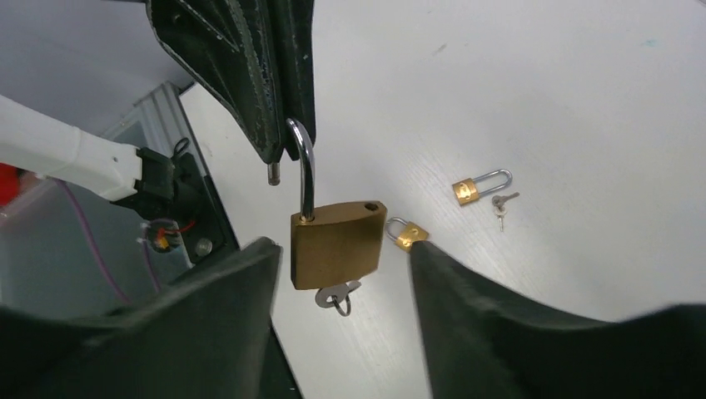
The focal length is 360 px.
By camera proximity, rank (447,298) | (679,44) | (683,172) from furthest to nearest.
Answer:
(679,44), (683,172), (447,298)

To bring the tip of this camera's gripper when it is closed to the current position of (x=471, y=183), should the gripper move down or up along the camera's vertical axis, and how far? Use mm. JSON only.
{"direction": "up", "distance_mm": 37}

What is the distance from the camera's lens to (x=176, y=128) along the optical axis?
26.63 inches

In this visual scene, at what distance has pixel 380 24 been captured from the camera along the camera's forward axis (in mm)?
592

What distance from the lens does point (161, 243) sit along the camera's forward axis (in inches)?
23.59

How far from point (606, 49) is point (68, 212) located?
3.180ft

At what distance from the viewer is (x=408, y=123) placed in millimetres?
529

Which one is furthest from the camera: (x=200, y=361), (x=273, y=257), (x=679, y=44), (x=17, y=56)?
(x=17, y=56)

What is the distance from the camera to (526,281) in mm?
425

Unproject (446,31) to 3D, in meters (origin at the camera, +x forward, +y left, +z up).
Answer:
(0.549, -0.148, 0.257)

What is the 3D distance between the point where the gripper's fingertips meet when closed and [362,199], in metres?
0.373

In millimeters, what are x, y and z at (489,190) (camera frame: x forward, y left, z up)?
(464, -181, 9)

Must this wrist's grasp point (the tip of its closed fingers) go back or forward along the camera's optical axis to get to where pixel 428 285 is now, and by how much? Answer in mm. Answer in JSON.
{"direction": "back", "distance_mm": 37}

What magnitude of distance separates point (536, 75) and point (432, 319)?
487mm

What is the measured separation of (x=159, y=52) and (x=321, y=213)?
2.259 ft

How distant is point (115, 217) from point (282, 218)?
0.357m

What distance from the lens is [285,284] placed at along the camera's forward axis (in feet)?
1.722

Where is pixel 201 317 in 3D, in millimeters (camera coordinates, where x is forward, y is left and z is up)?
(71, 29, -24)

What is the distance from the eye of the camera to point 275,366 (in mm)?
496

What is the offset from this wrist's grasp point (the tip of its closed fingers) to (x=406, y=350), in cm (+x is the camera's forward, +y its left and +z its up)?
(29.9, -7.3, -17.3)

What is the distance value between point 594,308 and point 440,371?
1.286ft

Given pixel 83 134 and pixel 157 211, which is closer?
pixel 83 134

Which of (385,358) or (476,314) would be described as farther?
(385,358)

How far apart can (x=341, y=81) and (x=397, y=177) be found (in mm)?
196

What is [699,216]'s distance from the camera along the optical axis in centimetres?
38.7

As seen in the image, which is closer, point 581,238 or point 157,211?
point 581,238

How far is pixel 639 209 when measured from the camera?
0.406 metres
